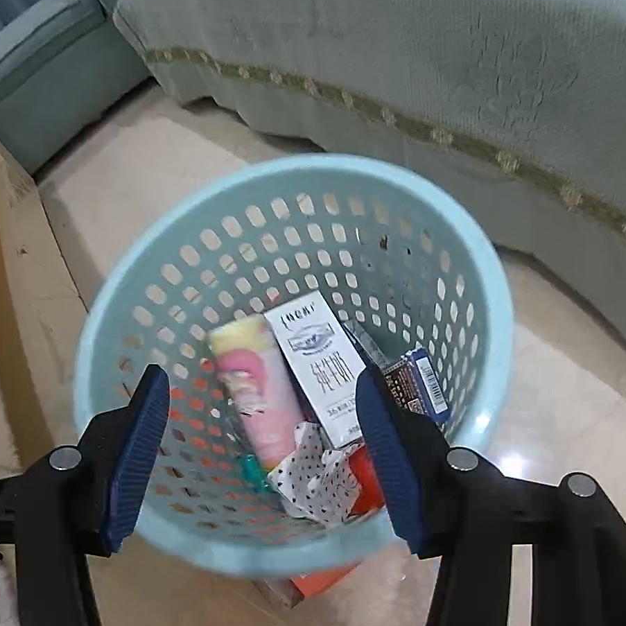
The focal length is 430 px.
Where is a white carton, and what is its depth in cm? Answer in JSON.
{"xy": [323, 364], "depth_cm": 33.9}
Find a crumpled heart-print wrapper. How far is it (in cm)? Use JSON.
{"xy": [316, 479], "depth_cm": 29.2}
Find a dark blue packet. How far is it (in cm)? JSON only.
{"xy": [416, 385], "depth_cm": 29.6}
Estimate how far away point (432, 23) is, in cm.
34.8
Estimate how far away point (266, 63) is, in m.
0.647
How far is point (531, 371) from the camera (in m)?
0.454
